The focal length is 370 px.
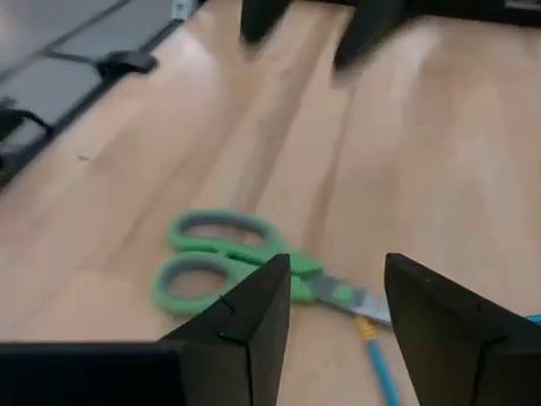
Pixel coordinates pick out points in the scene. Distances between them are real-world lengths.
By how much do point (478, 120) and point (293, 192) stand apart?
0.629 ft

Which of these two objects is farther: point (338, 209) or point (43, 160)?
point (43, 160)

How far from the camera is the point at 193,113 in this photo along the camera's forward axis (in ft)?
1.106

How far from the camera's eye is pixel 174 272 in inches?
8.73

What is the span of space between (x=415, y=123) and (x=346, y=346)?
8.44 inches

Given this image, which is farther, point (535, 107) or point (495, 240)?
point (535, 107)

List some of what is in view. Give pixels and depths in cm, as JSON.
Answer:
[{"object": "scissors", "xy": [239, 265], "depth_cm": 21.7}]

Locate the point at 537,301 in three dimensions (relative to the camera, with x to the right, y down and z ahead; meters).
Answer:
(0.156, 0.058, 0.200)

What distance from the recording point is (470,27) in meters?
0.447

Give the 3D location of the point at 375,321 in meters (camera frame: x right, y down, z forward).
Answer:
(0.059, 0.066, 0.198)

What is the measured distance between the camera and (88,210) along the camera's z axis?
26.4cm

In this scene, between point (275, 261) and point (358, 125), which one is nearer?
point (275, 261)

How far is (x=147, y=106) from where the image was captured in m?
0.347

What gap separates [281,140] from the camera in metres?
0.307

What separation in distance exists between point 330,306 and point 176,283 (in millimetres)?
91

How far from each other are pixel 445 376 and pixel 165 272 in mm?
178

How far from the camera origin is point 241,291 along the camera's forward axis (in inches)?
3.11

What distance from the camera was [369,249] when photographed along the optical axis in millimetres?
230
